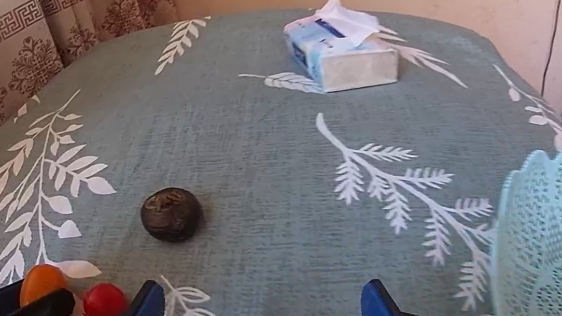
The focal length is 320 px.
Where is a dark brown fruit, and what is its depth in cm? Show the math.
Position in the image: (172, 212)
Endpoints: (160, 239), (181, 188)
Size in pixels = sqrt((181 - 160)**2 + (239 - 188)**2) = 55 px
Physical size ~ 3.7 cm
Depth = focal length * physical size / size in pixels = 320 * 3.7 / 55 = 21.5 cm
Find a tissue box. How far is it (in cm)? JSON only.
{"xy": [328, 56], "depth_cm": 28.0}
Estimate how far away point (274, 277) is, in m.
0.18
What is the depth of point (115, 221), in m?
0.23
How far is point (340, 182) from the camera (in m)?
0.23
